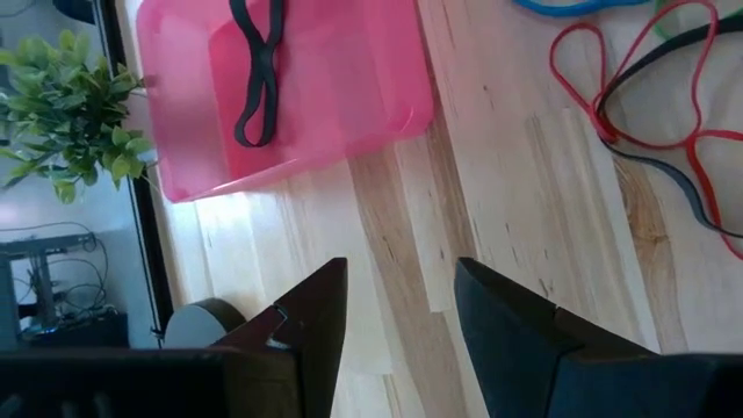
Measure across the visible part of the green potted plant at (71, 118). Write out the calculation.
Real span ~ 14.7 cm
Opposite edges: (62, 33), (80, 189)
Span in the image = sqrt((80 - 62)**2 + (189 - 33)**2) = 157 px
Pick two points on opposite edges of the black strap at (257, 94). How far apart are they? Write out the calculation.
Real span ~ 10.4 cm
Opposite edges: (257, 28), (257, 146)
Span in the image = 146 - 28 = 118 px
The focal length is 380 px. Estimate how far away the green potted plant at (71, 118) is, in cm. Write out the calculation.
Depth = focal length * real span / span in the image = 380 * 14.7 / 157 = 35.6 cm
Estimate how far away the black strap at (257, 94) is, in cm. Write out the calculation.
Depth = focal length * real span / span in the image = 380 * 10.4 / 118 = 33.5 cm
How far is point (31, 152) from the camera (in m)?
0.358
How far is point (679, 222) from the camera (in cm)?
18.9
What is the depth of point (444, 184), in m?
0.260
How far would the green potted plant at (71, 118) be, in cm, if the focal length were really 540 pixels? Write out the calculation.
Depth = focal length * real span / span in the image = 540 * 14.7 / 157 = 50.6 cm
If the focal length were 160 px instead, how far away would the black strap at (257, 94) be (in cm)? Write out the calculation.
Depth = focal length * real span / span in the image = 160 * 10.4 / 118 = 14.1 cm
